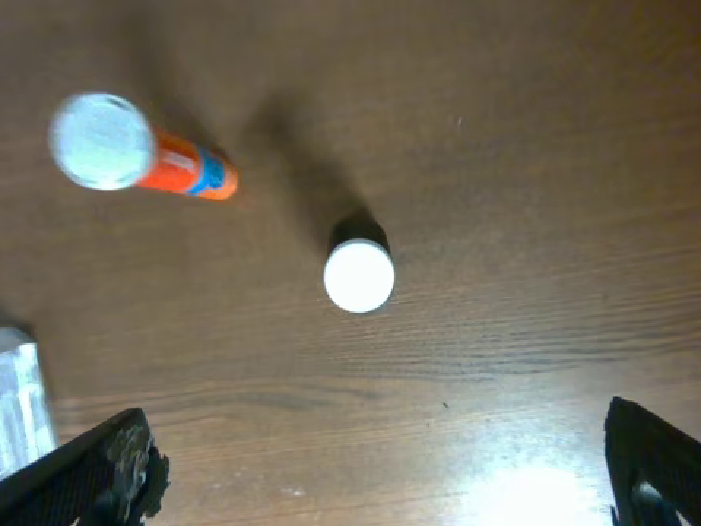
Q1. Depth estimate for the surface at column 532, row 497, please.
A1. Looks like 32.5 cm.

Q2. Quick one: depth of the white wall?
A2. I don't see the white wall anywhere in the frame.

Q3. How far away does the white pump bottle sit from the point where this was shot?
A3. I can't see the white pump bottle here.

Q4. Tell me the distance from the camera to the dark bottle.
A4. About 20.0 cm from the camera.

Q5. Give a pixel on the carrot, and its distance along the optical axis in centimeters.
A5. No carrot in view, so I can't say.

